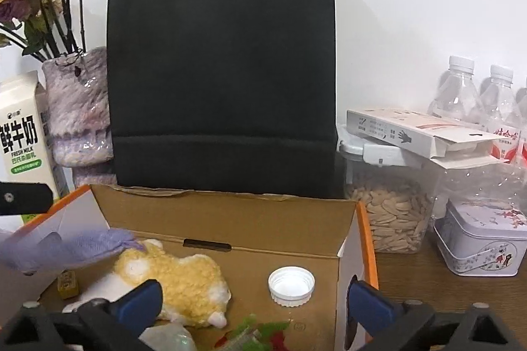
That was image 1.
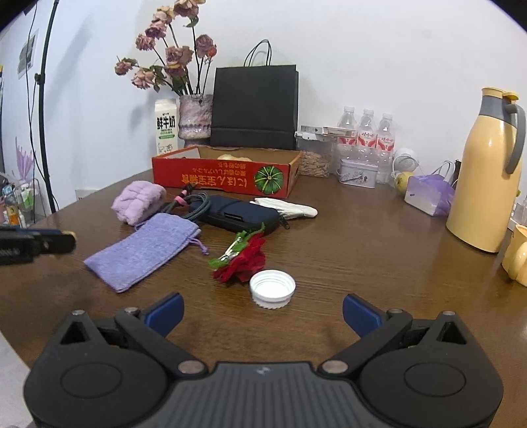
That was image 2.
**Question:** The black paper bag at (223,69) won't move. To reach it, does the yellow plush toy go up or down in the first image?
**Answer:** up

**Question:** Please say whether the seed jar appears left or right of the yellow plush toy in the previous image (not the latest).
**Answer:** right

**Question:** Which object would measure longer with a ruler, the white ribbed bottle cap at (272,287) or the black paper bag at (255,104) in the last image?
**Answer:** the black paper bag

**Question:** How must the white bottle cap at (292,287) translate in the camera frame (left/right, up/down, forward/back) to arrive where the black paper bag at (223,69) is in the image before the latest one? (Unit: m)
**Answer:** left by 0.062 m; up by 0.200 m; forward by 0.008 m

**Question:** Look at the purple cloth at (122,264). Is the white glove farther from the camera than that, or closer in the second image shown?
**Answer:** farther

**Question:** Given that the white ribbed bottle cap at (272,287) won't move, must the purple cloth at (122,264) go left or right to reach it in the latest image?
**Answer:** right

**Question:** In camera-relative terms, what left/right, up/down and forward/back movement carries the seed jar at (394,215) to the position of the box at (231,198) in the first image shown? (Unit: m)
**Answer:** left by 0.168 m; up by 0.017 m; forward by 0.013 m

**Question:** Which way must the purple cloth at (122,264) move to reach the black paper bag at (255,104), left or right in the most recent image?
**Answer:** right

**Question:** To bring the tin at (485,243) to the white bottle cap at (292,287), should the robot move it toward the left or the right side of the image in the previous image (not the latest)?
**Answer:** left

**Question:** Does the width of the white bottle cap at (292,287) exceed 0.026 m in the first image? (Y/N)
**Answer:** Y

